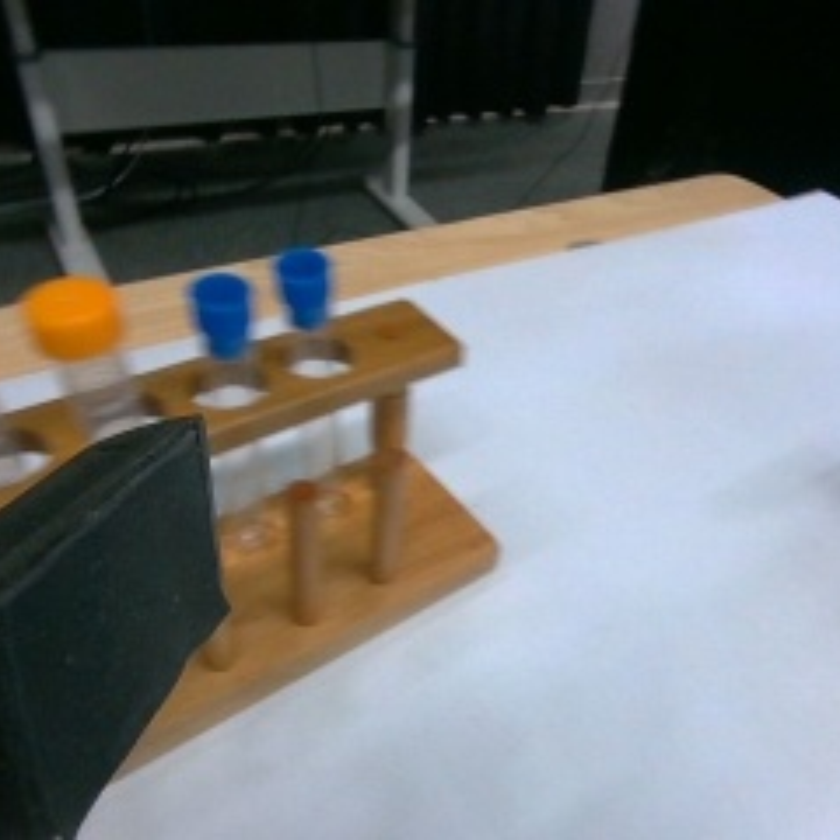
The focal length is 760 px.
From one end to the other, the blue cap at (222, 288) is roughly 22 mm.
